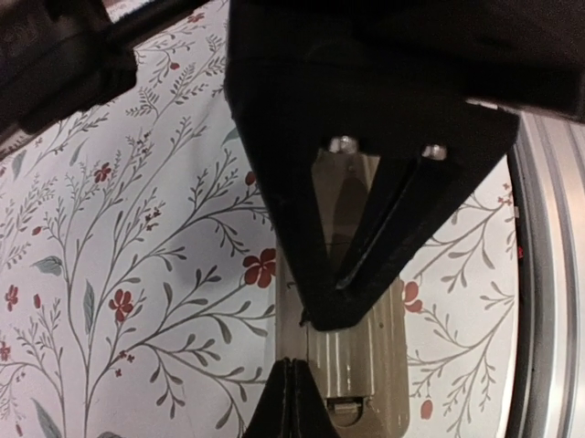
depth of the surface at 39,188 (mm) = 176
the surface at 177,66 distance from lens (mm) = 213
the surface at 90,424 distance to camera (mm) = 107
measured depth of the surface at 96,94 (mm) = 49
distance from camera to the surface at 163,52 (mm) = 226
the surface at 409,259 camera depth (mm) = 82
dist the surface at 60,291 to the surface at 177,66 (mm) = 180
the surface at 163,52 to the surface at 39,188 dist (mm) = 149
